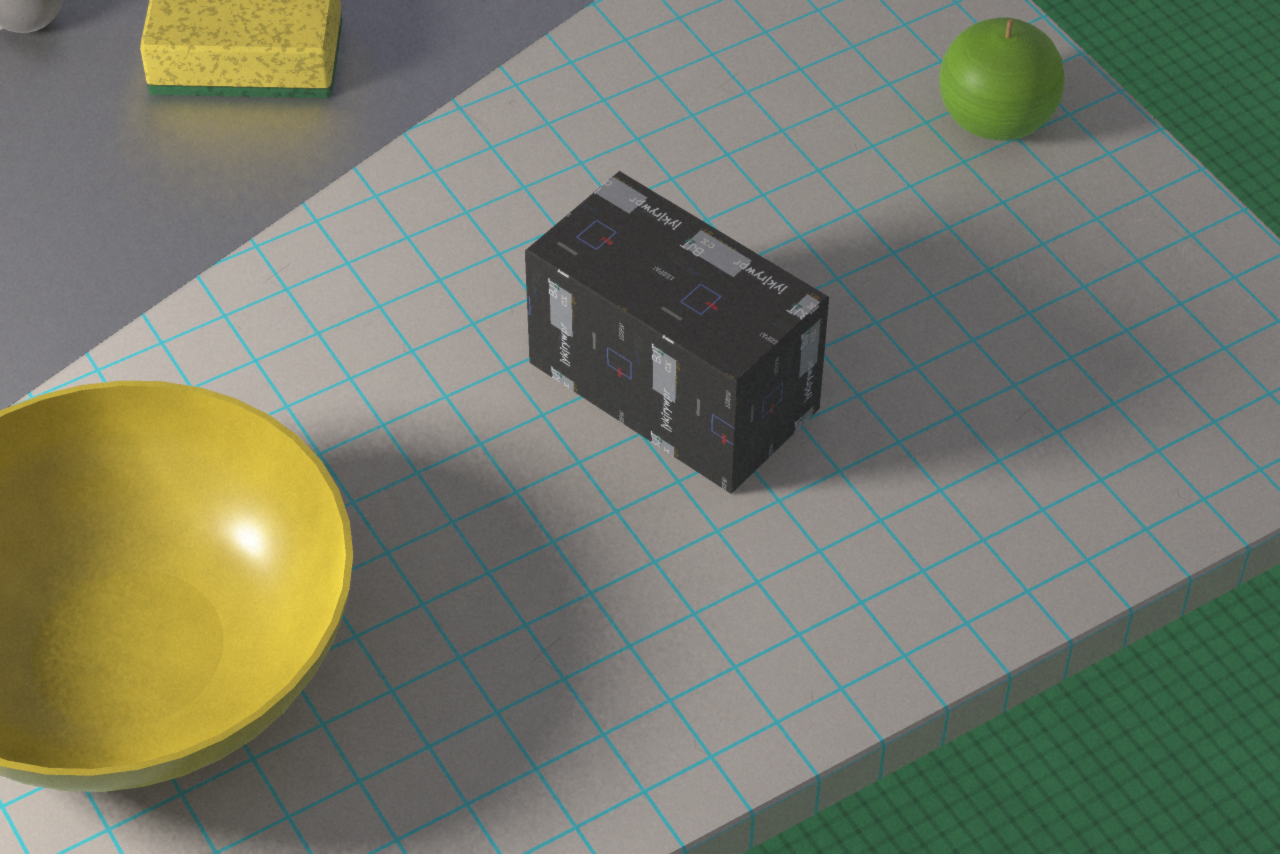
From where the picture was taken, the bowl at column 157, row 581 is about 116.6 centimetres away.
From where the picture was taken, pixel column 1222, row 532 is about 119.0 centimetres away.
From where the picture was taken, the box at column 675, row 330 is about 116.1 centimetres away.
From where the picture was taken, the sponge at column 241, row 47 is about 133.6 centimetres away.
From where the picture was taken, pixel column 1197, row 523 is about 119.3 centimetres away.
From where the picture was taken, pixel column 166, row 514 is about 117.8 centimetres away.
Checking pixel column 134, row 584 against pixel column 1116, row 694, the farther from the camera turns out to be pixel column 1116, row 694.
